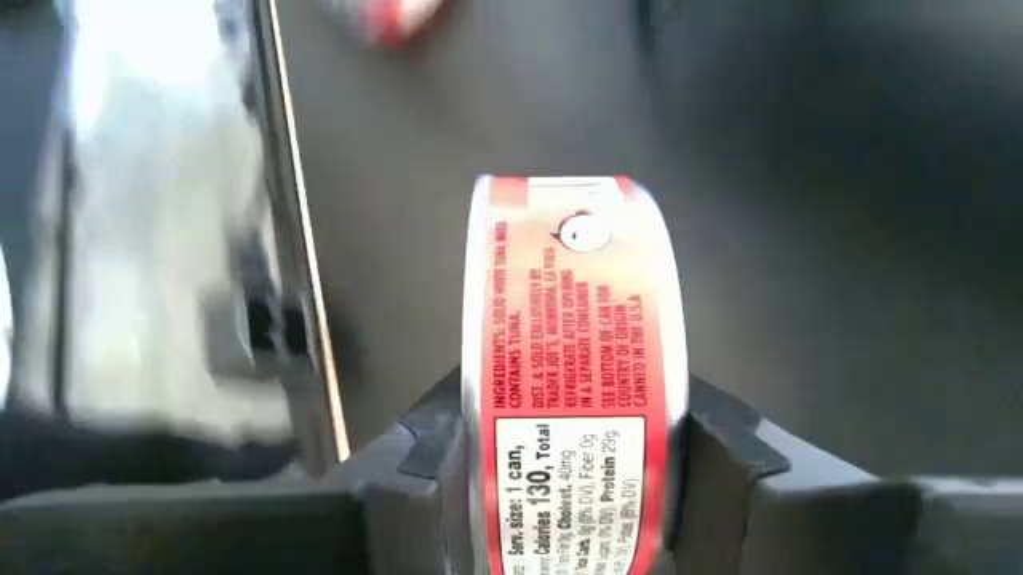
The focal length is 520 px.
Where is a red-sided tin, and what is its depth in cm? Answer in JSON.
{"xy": [573, 326], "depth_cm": 8.1}
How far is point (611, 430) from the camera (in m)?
0.077
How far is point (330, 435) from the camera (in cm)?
27.3
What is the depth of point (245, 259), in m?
0.291
